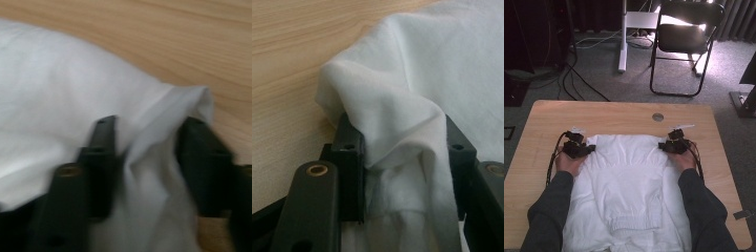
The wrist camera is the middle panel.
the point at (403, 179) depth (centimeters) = 9.1
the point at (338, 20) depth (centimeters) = 14.1
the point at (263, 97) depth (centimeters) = 11.3
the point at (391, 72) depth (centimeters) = 12.1
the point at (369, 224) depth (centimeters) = 9.1
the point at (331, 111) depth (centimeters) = 9.5
